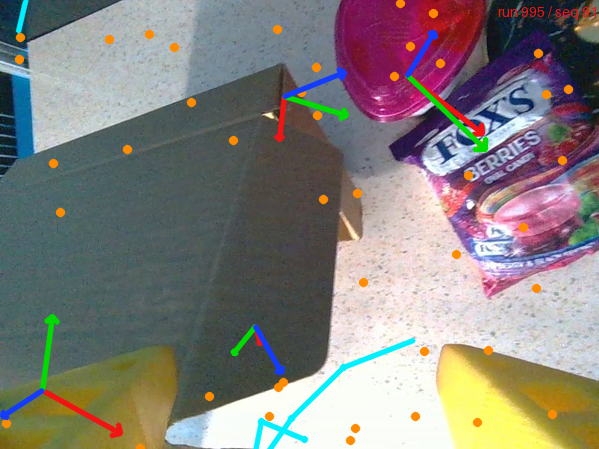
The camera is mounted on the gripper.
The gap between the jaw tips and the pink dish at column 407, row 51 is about 21.2 centimetres.
